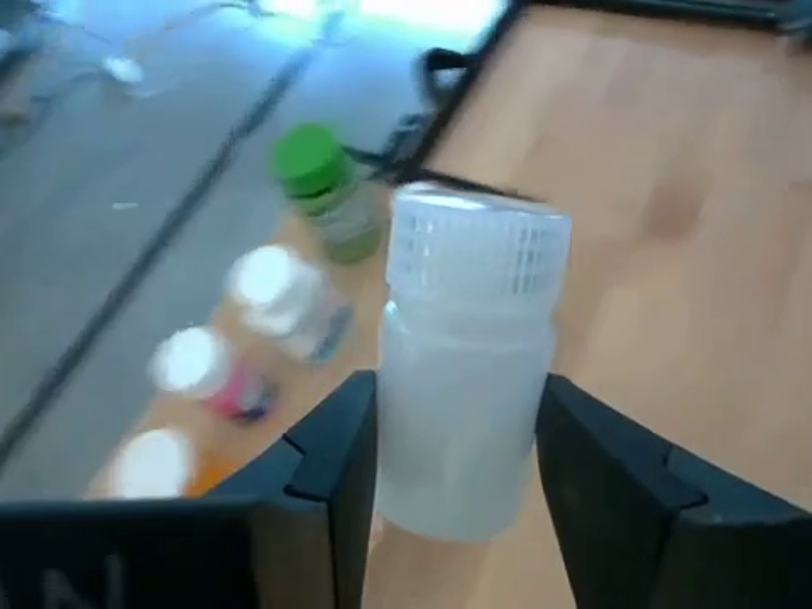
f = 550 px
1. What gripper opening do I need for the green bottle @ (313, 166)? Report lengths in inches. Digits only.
1.6
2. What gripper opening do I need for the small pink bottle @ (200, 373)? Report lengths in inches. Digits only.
1.5
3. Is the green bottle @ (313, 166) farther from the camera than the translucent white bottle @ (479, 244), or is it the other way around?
green bottle
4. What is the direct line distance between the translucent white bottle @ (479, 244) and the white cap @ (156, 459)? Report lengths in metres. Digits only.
0.262
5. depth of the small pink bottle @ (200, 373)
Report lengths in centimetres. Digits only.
29.8
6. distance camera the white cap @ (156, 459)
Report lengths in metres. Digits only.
0.289
